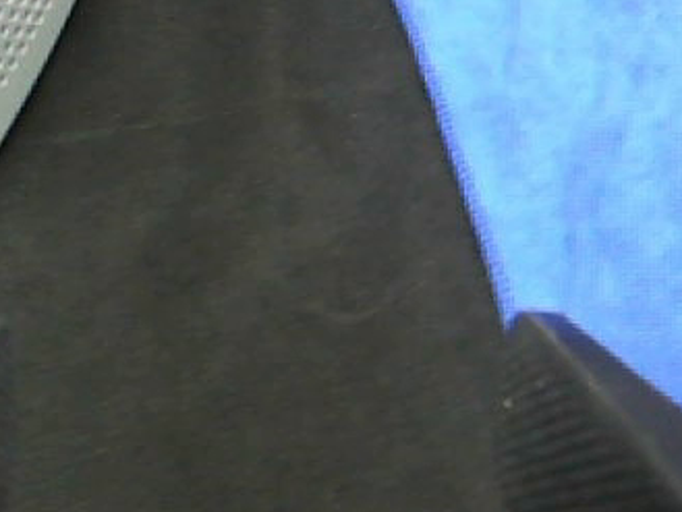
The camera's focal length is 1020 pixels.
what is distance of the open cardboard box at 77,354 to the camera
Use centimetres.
no open cardboard box visible
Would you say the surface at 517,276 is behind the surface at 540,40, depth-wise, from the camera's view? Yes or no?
no
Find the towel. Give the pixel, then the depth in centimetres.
631,1, 52.1 cm
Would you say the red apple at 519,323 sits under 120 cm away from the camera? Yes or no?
not in this picture
